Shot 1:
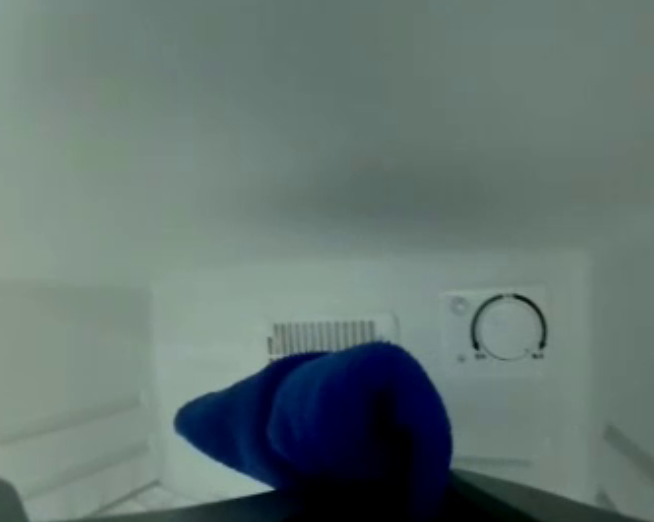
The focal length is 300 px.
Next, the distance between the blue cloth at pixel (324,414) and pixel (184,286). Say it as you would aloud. Two hundred thirty millimetres
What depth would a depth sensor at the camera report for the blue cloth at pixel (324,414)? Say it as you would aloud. Fifty-eight millimetres
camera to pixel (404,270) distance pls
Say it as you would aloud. One hundred seventy-six millimetres
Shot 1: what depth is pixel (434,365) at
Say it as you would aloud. One hundred sixty-one millimetres
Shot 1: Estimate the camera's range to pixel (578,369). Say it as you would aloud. One hundred twenty millimetres
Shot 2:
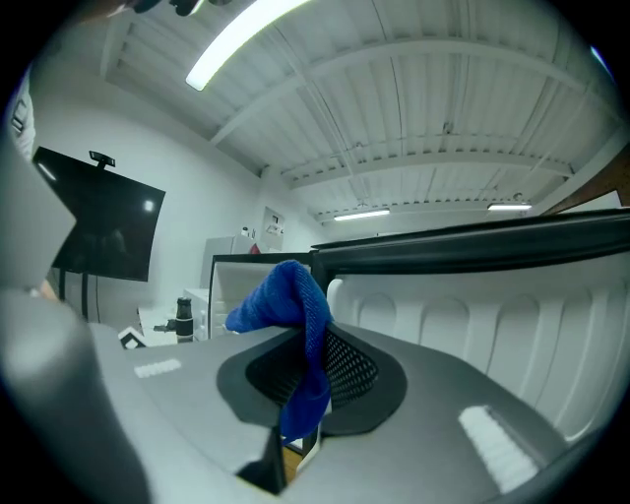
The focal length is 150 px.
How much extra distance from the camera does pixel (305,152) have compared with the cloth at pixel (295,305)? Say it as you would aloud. One thousand nine hundred fifty-three millimetres
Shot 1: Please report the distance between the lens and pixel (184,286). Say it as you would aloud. Two hundred fifty-five millimetres
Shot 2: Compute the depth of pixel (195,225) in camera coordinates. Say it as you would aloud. One thousand four hundred twenty-three millimetres
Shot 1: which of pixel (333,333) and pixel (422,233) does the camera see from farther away Pixel (333,333)
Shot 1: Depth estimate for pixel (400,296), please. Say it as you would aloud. One hundred seventy-six millimetres
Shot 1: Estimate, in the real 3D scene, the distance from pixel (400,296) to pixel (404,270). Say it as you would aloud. Sixteen millimetres
